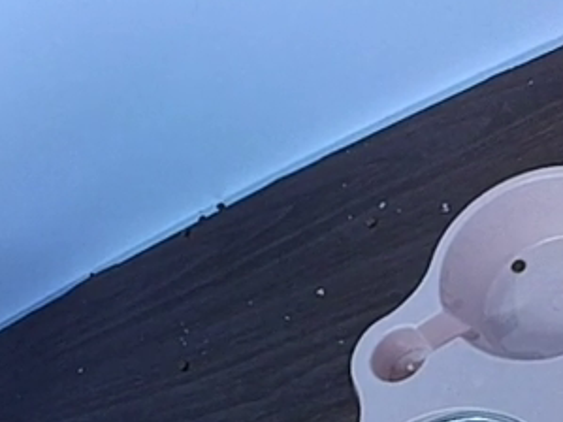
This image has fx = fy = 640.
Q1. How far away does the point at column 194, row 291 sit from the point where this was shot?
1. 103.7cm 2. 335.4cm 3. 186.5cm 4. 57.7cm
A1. 4.

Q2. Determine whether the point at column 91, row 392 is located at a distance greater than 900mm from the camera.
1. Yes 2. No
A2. 2.

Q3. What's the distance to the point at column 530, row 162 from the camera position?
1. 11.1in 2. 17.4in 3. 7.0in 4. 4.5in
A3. 2.

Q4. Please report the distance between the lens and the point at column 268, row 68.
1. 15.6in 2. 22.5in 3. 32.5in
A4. 2.

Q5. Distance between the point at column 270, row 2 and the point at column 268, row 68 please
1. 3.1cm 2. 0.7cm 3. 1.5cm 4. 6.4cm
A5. 4.

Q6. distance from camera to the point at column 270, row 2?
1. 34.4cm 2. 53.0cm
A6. 2.

